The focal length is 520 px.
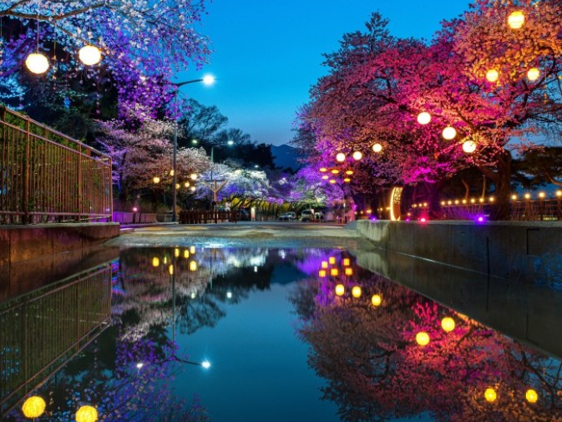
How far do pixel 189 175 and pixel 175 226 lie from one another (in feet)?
72.9

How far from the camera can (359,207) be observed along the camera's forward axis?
162 ft

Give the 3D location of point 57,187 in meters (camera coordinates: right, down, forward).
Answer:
(-5.61, -0.59, 12.88)

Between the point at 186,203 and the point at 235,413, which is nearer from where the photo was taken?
the point at 235,413

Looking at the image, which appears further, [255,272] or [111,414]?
[255,272]

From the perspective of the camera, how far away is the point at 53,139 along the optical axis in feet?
45.3

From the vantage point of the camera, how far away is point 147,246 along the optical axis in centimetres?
1571

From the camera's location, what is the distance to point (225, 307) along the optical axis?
19.8ft

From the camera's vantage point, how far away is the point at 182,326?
16.1 ft

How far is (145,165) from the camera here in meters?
43.6

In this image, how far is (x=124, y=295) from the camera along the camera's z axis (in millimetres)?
6690

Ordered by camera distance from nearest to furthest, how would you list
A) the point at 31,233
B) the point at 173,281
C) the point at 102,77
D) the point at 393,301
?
1. the point at 393,301
2. the point at 173,281
3. the point at 31,233
4. the point at 102,77

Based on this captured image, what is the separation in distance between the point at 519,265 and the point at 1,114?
955 cm

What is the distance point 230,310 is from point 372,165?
32106 mm

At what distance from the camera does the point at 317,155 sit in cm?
4077

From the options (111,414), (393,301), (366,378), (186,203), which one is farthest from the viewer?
(186,203)

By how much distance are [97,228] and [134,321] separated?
37.2 feet

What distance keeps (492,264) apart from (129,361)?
709cm

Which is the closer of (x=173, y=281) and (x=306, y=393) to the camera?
(x=306, y=393)

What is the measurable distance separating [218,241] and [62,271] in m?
10.1

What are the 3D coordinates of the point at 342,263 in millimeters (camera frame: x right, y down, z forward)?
(1367, 1169, 11602)

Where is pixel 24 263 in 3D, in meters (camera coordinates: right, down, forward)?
(-4.64, 0.95, 9.28)

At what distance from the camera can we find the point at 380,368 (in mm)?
3638
